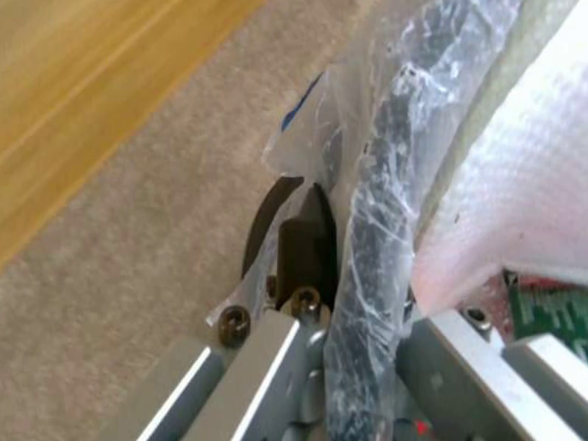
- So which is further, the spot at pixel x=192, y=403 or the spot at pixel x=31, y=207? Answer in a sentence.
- Of the spot at pixel x=192, y=403 and the spot at pixel x=31, y=207, the more distant from the viewpoint is the spot at pixel x=31, y=207.
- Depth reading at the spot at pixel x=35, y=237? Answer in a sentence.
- The image puts the spot at pixel x=35, y=237 at a depth of 37.5 centimeters.
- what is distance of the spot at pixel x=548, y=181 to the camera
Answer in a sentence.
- The spot at pixel x=548, y=181 is at a depth of 12.6 centimeters.
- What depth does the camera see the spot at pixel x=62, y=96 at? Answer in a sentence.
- The distance between the lens and the spot at pixel x=62, y=96 is 32.7 centimeters.
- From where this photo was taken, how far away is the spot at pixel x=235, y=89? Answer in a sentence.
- Judging by eye, the spot at pixel x=235, y=89 is 45.8 centimeters from the camera.
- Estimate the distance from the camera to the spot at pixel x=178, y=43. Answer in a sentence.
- The spot at pixel x=178, y=43 sits 41.2 centimeters from the camera.
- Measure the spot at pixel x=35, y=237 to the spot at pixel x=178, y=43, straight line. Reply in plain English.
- Straight-line distance, the spot at pixel x=35, y=237 to the spot at pixel x=178, y=43: 22.0 centimeters.
